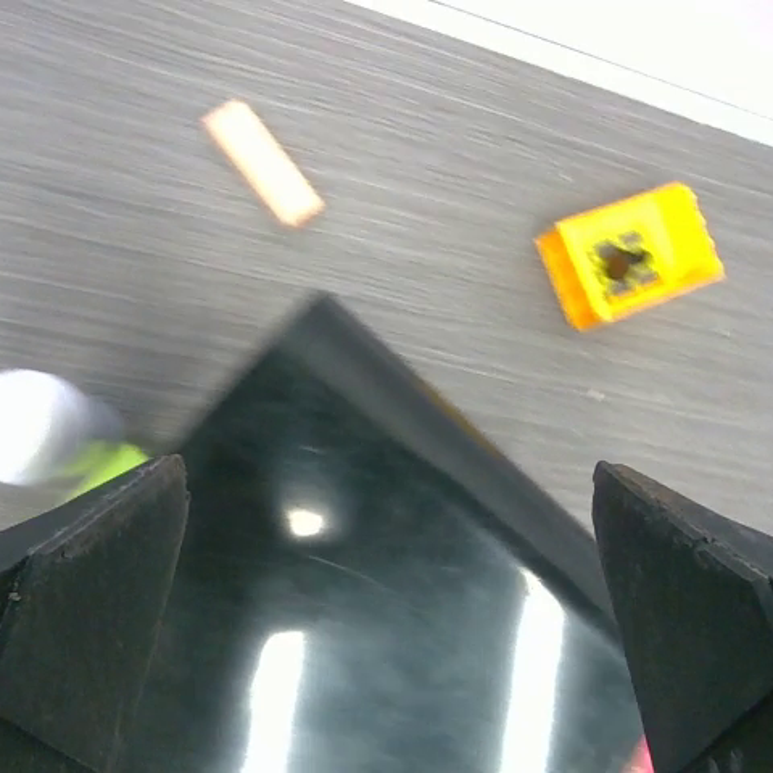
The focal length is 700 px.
| left or right from the fingertips to the wooden block at pixel <235, 128> | left |
| the wooden block at pixel <235, 128> offset from the fingertips along pointing direction | 29 centimeters |
